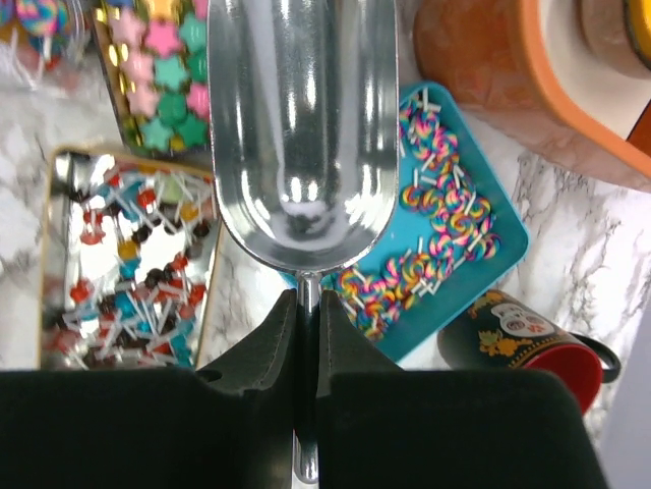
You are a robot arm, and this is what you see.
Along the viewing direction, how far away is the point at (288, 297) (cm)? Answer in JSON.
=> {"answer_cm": 13.2}
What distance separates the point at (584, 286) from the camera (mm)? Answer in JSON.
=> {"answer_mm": 463}
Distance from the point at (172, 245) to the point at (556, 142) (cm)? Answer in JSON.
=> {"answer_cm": 29.3}
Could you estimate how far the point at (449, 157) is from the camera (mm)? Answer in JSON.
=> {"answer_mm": 352}
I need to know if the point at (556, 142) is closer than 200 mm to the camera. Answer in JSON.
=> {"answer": false}
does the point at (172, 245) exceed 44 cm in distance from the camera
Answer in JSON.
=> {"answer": false}
